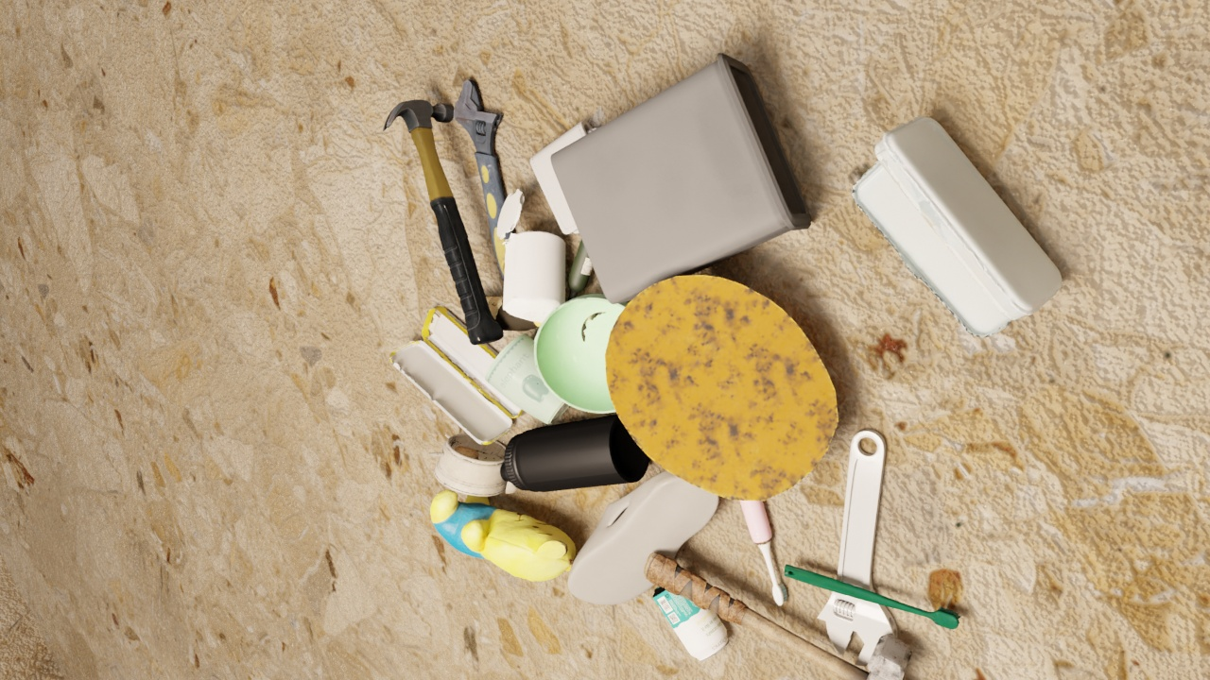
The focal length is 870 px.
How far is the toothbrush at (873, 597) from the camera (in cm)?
94.6
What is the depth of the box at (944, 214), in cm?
83.1
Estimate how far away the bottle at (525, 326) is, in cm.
113.9
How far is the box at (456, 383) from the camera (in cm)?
122.2
